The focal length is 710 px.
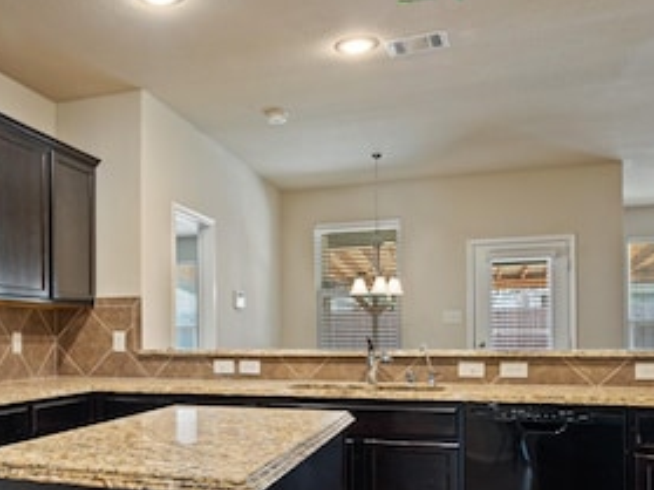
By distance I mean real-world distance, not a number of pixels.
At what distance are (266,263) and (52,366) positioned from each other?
299 centimetres

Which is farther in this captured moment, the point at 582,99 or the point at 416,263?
the point at 416,263

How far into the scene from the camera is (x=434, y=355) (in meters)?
4.01

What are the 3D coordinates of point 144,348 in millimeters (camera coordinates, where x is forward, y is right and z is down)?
(4147, -1103, 617)

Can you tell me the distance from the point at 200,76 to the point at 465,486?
259cm

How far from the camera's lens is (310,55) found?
13.1 ft

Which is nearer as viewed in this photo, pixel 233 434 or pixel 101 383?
pixel 233 434

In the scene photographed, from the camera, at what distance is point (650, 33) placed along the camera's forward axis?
408 cm

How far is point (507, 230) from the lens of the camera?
7057mm

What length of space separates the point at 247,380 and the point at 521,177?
12.9ft

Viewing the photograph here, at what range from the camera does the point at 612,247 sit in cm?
684

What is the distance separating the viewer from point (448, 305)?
7115 millimetres

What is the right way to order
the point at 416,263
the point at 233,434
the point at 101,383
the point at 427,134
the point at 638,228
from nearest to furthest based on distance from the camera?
the point at 233,434
the point at 101,383
the point at 427,134
the point at 416,263
the point at 638,228

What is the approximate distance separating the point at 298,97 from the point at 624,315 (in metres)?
3.82

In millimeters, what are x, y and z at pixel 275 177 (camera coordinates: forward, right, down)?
(6804, -518, -613)

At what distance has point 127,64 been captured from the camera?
12.8 feet

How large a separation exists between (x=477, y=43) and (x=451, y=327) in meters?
3.62

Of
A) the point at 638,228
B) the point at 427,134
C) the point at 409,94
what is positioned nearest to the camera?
the point at 409,94

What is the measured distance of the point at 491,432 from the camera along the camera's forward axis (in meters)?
3.24

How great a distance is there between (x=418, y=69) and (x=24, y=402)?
111 inches

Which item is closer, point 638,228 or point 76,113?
point 76,113

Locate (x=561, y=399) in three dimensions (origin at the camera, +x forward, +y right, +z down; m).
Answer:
(3.22, 0.95, 0.67)

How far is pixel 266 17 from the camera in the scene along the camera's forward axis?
3.49 metres
